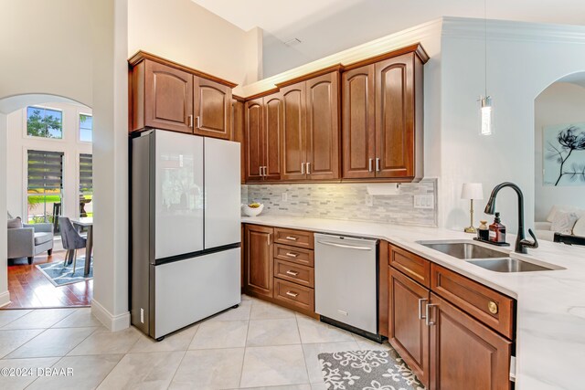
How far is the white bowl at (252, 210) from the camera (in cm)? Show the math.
Opposite edges: (242, 210), (263, 208)
True span ≈ 28.1 cm
Span in the image = √((263 − 242)² + (210 − 208)²) = 21 px
Focal length ≈ 270 px
Depth = focal length × true span / span in the image = 270 × 28.1 / 21 = 361.3 cm
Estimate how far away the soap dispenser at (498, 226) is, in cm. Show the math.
Opposite edges: (497, 211), (497, 244)
True span ≈ 21.0 cm
Span in the image = 244 − 211 = 33 px
Depth = focal length × true span / span in the image = 270 × 21.0 / 33 = 171.8 cm
